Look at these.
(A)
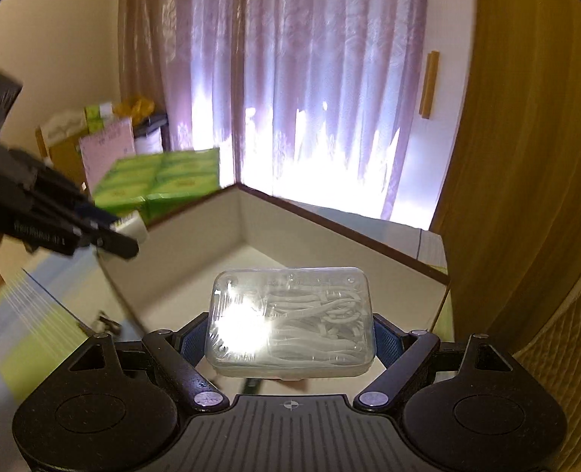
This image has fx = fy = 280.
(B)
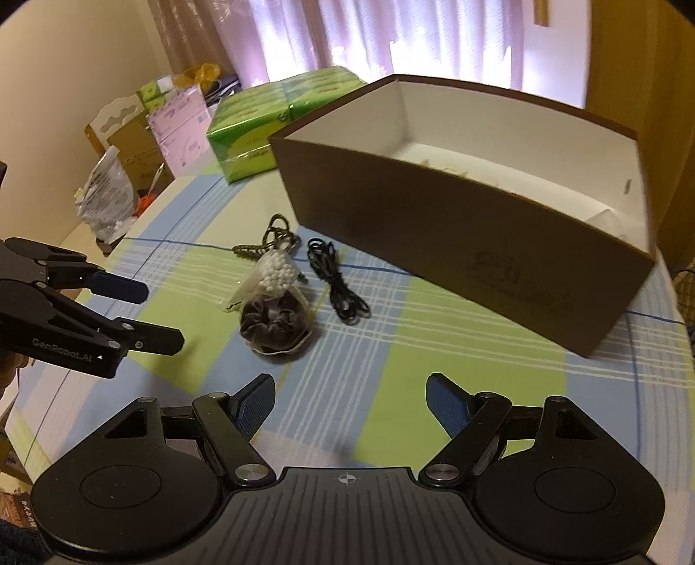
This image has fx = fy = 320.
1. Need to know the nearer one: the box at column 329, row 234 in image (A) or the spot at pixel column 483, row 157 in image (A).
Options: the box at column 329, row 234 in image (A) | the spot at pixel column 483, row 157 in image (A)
the box at column 329, row 234 in image (A)
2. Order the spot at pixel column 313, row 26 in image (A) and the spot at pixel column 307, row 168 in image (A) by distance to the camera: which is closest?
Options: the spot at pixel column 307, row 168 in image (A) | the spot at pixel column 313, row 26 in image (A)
the spot at pixel column 313, row 26 in image (A)
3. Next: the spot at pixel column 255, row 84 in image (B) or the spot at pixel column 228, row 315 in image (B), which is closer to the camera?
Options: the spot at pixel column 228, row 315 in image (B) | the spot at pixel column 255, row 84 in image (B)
the spot at pixel column 228, row 315 in image (B)
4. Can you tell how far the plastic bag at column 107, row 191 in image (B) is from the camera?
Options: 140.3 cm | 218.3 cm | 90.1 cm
90.1 cm
